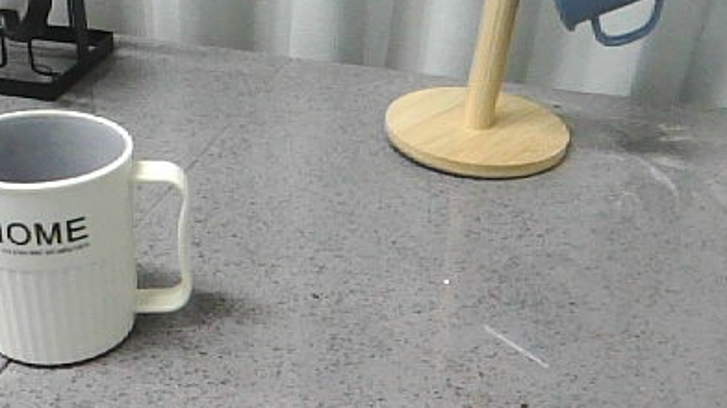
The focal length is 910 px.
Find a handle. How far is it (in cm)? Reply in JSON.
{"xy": [149, 171], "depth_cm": 41.3}
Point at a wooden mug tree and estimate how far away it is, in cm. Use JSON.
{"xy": [466, 130], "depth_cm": 63.1}
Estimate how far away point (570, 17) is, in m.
0.560
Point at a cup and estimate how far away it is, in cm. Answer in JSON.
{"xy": [82, 295], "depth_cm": 41.2}
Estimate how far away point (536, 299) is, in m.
0.487
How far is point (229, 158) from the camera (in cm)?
61.9
